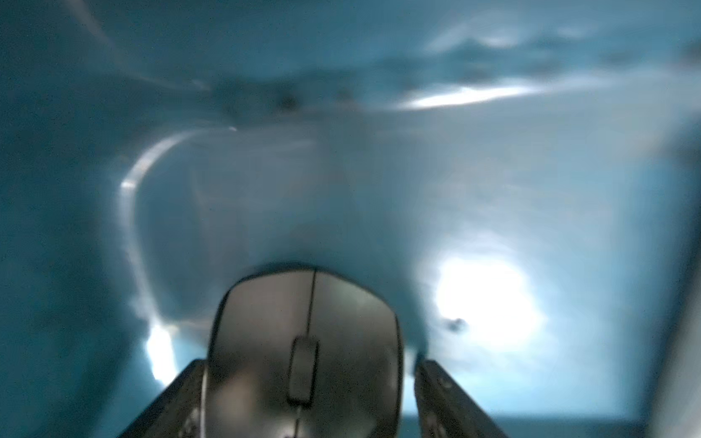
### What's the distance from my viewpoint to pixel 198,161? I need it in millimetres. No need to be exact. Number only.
75

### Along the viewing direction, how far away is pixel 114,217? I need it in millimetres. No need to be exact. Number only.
79

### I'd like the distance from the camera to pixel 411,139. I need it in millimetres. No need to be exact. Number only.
76

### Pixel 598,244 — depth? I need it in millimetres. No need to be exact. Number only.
86

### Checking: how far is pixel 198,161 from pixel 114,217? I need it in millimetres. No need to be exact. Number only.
33

